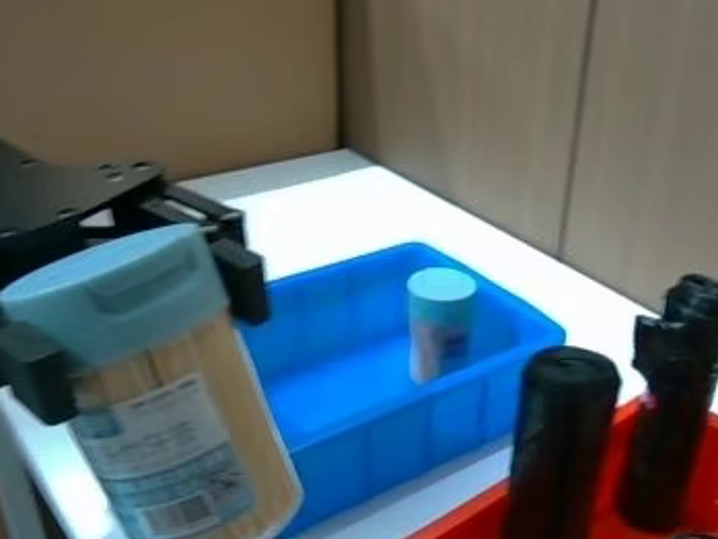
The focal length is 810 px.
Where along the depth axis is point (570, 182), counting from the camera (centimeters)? Maybe 75.0 cm.
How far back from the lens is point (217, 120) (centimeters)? Around 94.3 cm.
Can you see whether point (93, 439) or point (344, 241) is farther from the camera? point (344, 241)
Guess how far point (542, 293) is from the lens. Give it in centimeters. Around 73.3 cm.
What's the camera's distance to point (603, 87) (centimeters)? Roughly 69.1 cm.
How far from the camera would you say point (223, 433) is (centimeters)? Maybe 20.4 cm.
